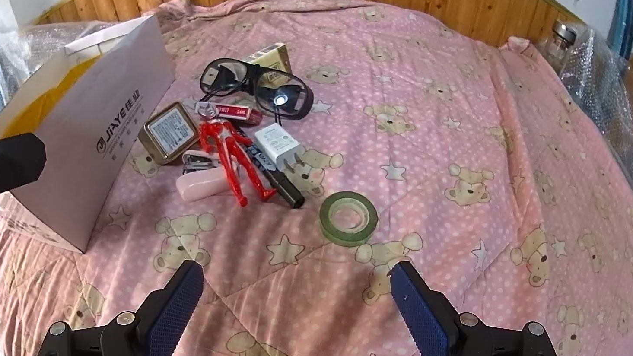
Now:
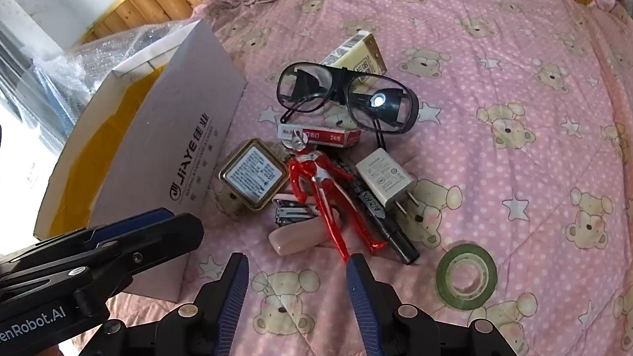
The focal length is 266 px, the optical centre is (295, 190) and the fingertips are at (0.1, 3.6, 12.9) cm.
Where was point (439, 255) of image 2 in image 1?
[322, 201]
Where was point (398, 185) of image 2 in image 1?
[288, 146]
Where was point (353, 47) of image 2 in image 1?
[267, 53]
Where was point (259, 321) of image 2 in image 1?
[159, 260]
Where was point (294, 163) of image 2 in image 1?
[205, 124]
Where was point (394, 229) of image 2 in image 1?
[282, 178]
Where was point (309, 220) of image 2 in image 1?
[211, 169]
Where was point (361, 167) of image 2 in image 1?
[258, 134]
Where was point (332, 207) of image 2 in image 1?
[232, 159]
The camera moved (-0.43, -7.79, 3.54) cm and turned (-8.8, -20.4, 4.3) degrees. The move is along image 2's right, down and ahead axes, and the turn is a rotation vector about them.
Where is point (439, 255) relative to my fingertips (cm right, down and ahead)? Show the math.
Same point in image 1: (322, 201)
Lens distortion: too large to triangulate
Estimated depth ≈ 17.4 cm
Right of the camera ≈ 10.8 cm
Down from the camera ≈ 4.9 cm
Offset = (right, down, depth) - fingertips = (10.8, 4.9, 17.4) - (0.1, 3.6, 12.9) = (10.7, 1.3, 4.5) cm
Is that point where the fingertips would close? no
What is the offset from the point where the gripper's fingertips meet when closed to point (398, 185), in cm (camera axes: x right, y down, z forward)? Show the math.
Same point in image 1: (288, 146)
Lens distortion: small
Without the rotation = (288, 146) rotated by (8.8, 20.4, -4.3) degrees = (382, 95)
Parallax in y = 95 - 185 = -90 px
Pixels from centre = 95 - 190 = -95 px
Depth = (focal length * move down - pixels from centre * move ahead) / parallax = (266 * (-7.79) - (-95) * 3.54) / (-90) = (-2072.14 - (-336.3)) / (-90) = -1735.84 / (-90) = 19.3 cm
Right of the camera ≈ 7.9 cm
Down from the camera ≈ -0.4 cm
Offset = (right, down, depth) - fingertips = (7.9, -0.4, 19.3) - (0.1, 3.6, 12.9) = (7.8, -4.0, 6.4) cm
Is that point where the fingertips would close? no
